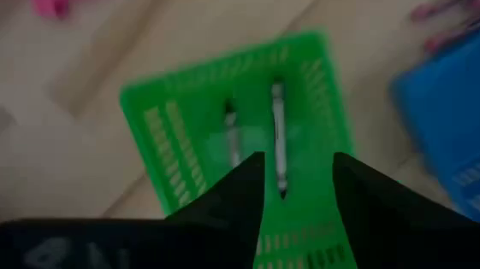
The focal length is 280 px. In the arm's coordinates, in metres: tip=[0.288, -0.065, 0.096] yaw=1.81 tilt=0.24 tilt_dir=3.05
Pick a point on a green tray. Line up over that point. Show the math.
Green tray: pixel (255, 132)
Spot straight below the gripper: (280, 129)
Offset right in the image: about -0.018 m
Offset up in the image: about -0.004 m
Image right, in the arm's axes = (cos(yaw), sin(yaw)) = (cos(1.81), sin(1.81)) = (-0.237, 0.972)
Image up, in the arm's axes = (-sin(yaw), cos(yaw)) = (-0.972, -0.237)
Move = offset right * image right + offset up * image up = -0.018 * (-0.237, 0.972) + (-0.004) * (-0.972, -0.237) = (0.008, -0.017) m
Target = tip + move = (0.288, -0.065) + (0.008, -0.017) = (0.296, -0.082) m
Length of the move = sqrt(0.008^2 + (-0.017)^2) = 0.019 m
Already lined up (within 0.02 m)? 0.019 < 0.02, so yes
